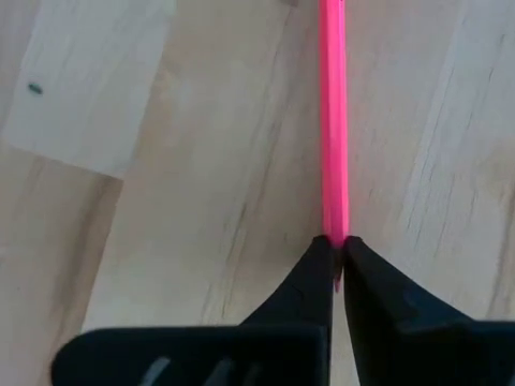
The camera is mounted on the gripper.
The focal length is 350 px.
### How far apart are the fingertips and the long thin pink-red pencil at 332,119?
roughly 0.045 meters

